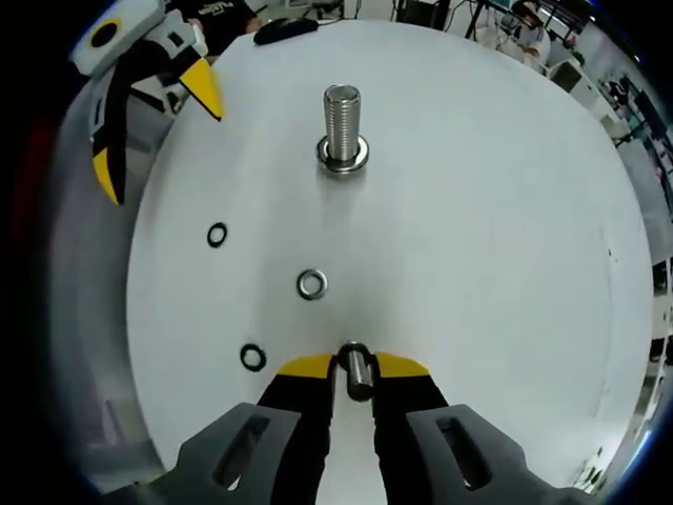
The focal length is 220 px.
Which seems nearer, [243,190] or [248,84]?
[243,190]

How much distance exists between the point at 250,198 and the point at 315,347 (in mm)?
113

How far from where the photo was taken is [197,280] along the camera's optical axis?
0.138 meters

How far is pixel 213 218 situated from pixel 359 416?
17.3cm

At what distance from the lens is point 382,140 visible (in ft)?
0.523

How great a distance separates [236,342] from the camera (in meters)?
0.129

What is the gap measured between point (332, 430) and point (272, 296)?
99 mm

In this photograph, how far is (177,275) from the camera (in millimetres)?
139

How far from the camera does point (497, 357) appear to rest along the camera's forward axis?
123mm

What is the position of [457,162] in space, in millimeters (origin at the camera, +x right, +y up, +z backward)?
(94, 79, -155)

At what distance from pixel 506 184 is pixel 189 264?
0.269m

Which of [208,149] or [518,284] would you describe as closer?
[518,284]

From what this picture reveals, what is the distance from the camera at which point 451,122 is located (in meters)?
0.166

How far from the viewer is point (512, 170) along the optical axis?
0.510 ft

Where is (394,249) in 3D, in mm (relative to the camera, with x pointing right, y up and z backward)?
(33, 5, -140)

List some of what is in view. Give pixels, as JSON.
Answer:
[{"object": "small bolt", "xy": [358, 374]}]

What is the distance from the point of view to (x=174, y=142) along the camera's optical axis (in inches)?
6.71

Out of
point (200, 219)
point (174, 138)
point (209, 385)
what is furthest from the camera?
point (174, 138)
